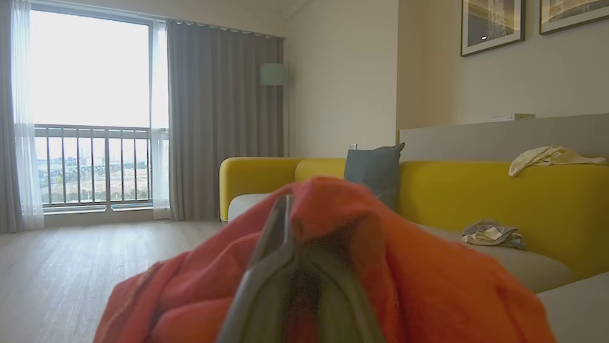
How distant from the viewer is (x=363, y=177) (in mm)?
2075

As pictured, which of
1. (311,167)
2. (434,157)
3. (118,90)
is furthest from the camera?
(118,90)

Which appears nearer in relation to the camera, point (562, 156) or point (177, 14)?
point (562, 156)

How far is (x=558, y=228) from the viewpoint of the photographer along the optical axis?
4.037 feet

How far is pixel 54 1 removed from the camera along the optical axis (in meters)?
3.02

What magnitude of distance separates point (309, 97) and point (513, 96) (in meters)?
2.13

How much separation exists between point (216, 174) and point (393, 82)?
2.17m

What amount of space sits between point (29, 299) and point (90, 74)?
238.0 cm

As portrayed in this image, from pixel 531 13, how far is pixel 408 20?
33.56 inches

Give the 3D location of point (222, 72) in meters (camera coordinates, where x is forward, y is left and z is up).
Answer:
(3.865, 0.905, 1.081)

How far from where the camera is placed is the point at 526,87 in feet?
6.20

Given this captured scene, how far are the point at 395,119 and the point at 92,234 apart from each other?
2.63 m

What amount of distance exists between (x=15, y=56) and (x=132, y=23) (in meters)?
1.06

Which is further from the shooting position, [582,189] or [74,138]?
[74,138]

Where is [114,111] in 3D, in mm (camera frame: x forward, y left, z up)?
(3451, 1861, 591)

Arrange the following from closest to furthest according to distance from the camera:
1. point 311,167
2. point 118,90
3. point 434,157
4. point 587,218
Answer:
point 587,218
point 434,157
point 311,167
point 118,90

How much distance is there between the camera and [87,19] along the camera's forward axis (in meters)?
3.31

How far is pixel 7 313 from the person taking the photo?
1.51m

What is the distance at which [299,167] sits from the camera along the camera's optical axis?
10.311 feet

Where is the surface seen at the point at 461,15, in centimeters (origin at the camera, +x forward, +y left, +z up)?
(223.7, -101.9, 101.5)

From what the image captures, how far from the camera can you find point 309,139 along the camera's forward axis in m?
3.71

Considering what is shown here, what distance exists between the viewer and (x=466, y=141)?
5.926 feet

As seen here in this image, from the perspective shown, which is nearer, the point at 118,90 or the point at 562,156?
the point at 562,156
